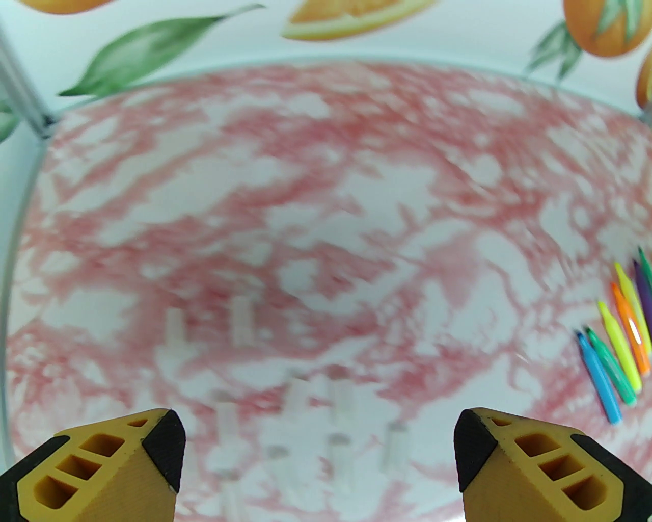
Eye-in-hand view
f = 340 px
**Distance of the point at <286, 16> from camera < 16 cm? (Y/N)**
N.

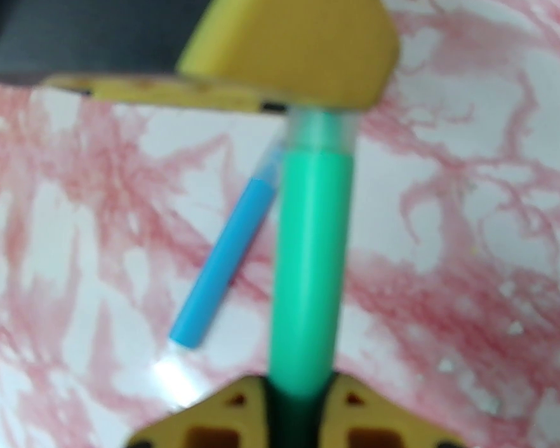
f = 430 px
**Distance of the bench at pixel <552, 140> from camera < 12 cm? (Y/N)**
N.

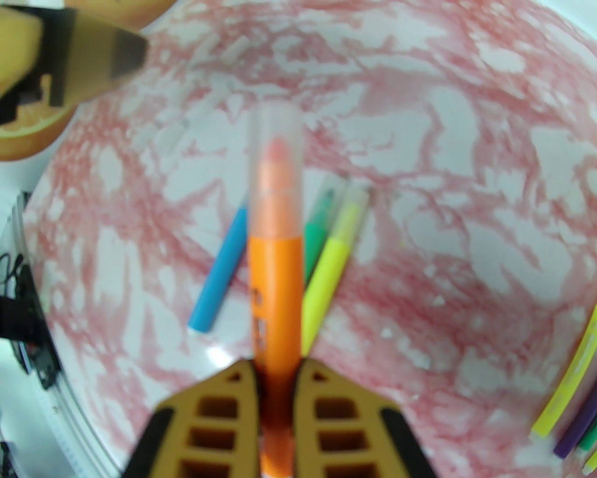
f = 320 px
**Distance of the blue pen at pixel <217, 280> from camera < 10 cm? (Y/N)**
N.

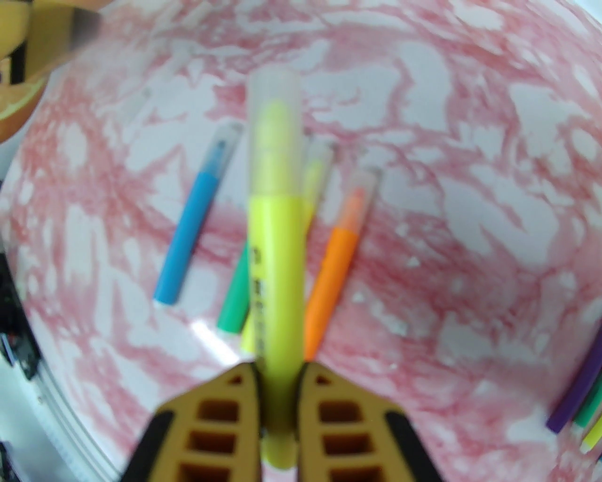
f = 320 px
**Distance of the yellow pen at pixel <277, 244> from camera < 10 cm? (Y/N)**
Y.

